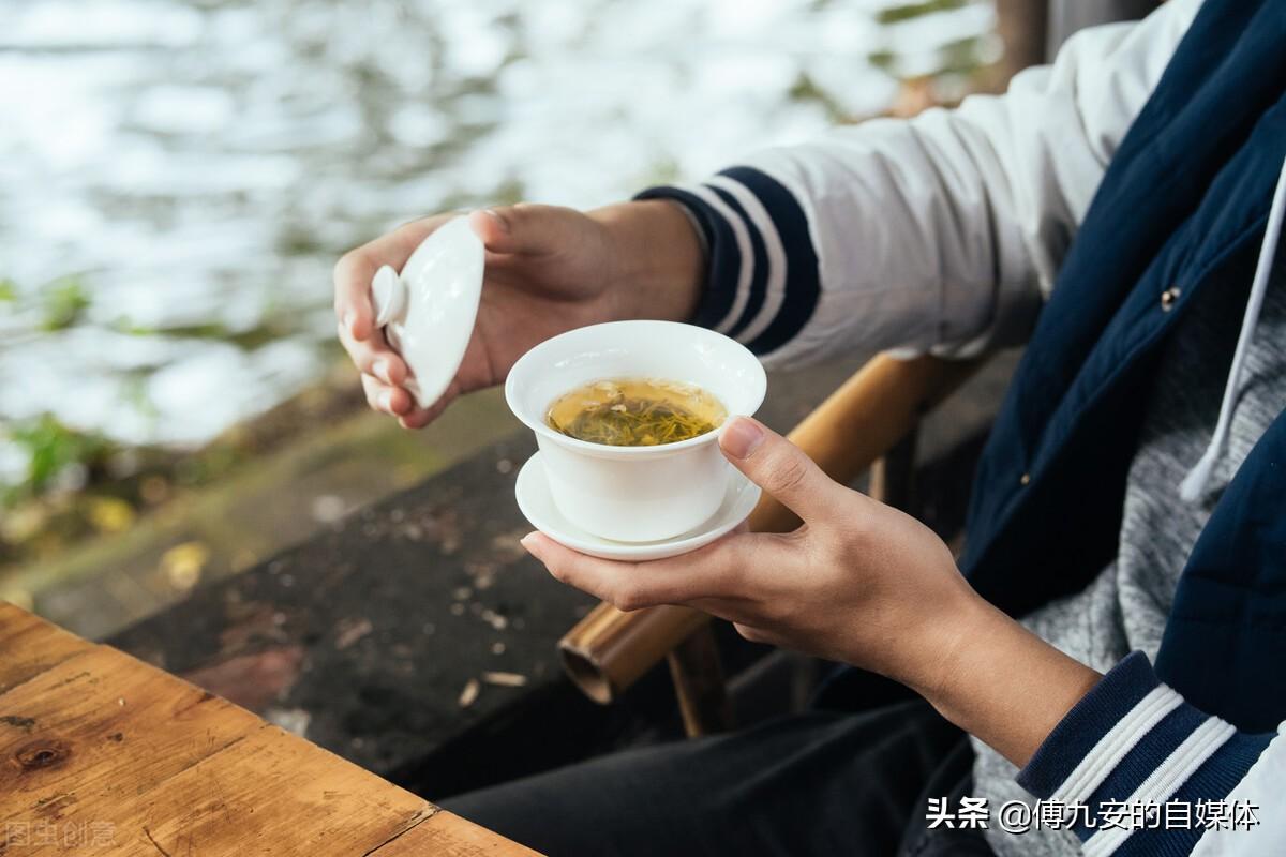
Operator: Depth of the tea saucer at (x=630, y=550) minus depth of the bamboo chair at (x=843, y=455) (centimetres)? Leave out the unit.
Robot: -21.7
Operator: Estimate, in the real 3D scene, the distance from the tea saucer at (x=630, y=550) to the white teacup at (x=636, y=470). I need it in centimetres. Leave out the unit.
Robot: 3.1
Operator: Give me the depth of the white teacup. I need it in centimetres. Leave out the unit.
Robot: 59.8
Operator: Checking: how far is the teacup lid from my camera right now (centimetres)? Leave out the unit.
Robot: 68.7
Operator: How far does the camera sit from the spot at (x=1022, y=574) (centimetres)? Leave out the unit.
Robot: 77.8
